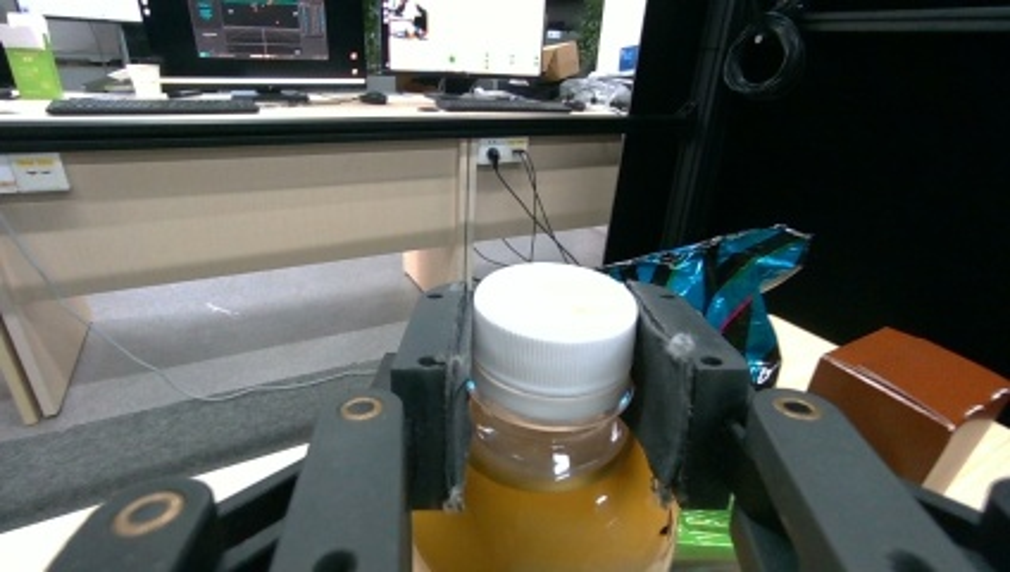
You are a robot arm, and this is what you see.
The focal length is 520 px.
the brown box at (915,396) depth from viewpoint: 0.19 metres
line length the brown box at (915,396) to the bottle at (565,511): 0.18 metres
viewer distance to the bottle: 0.08 metres
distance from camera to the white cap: 0.08 metres
